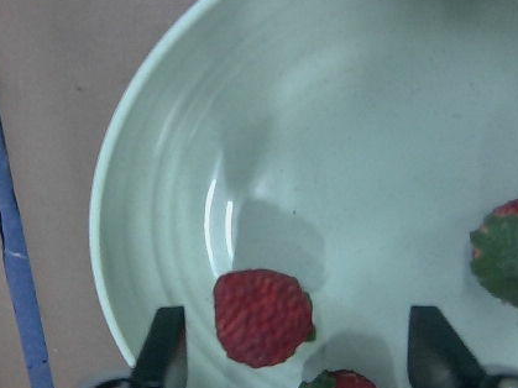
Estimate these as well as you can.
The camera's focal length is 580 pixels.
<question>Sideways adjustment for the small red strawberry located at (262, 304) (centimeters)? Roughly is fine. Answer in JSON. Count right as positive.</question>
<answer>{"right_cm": -1}</answer>
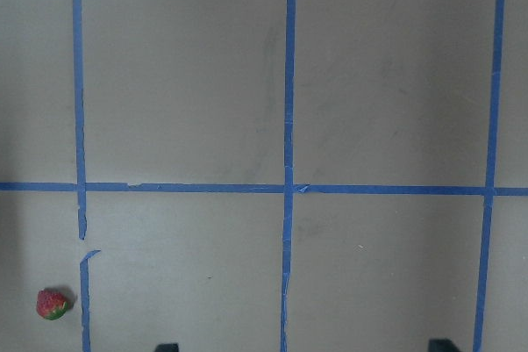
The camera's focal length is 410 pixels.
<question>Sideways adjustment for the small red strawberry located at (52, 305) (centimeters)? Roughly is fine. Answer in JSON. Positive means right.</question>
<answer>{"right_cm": -27}</answer>
